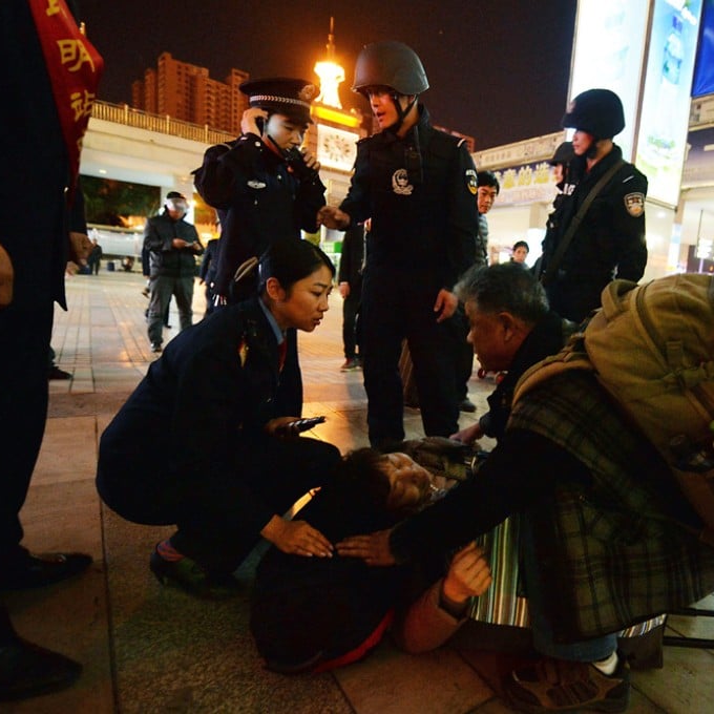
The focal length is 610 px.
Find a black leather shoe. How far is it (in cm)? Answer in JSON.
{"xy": [3, 674], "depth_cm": 103.3}
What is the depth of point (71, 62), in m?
1.17
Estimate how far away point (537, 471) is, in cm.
104.1
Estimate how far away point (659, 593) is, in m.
1.06
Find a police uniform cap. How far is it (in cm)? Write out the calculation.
Pixel: (281, 97)
Edge pixels: (240, 88), (311, 102)
Span in pixels = √((311 - 240)² + (102 - 88)²) = 72 px
Real span ≈ 25.7 cm
Depth = focal length · real span / span in pixels = 610 · 25.7 / 72 = 217.7 cm
